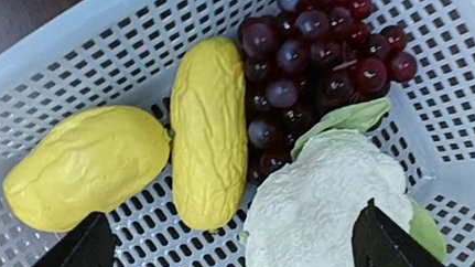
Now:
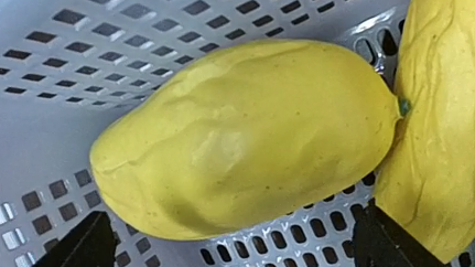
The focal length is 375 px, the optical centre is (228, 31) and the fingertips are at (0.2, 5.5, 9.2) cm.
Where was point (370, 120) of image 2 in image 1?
[149, 140]
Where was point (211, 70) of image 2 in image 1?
[69, 124]
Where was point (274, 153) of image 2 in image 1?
[105, 159]
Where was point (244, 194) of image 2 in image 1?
[94, 183]
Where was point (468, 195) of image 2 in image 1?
[214, 174]
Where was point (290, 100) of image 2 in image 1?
[109, 133]
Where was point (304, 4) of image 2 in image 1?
[115, 87]
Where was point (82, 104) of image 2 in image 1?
out of view
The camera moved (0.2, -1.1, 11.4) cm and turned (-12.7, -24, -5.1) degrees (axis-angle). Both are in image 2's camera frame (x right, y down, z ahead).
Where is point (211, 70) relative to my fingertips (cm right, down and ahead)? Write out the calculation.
Match in image 1: (69, 124)
Lens distortion: too large to triangulate
Estimated depth ≈ 11.5 cm
Right of the camera = (x - centre x) × depth / focal length = (211 - 228) × 11.5 / 375 = -0.5 cm
Down from the camera = (y - centre y) × depth / focal length = (70 - 31) × 11.5 / 375 = 1.2 cm
Offset = (right, down, depth) - fingertips = (-0.5, 1.2, 11.5) - (0.2, 5.5, 9.2) = (-0.7, -4.3, 2.3) cm
Between the fingers? no
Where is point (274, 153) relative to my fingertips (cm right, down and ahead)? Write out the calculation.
Match in image 1: (105, 159)
Lens distortion: too large to triangulate
Estimated depth ≈ 9.4 cm
Right of the camera = (x - centre x) × depth / focal length = (274 - 228) × 9.4 / 375 = 1.2 cm
Down from the camera = (y - centre y) × depth / focal length = (153 - 31) × 9.4 / 375 = 3.1 cm
Offset = (right, down, depth) - fingertips = (1.2, 3.1, 9.4) - (0.2, 5.5, 9.2) = (1.0, -2.4, 0.2) cm
Between the fingers? no
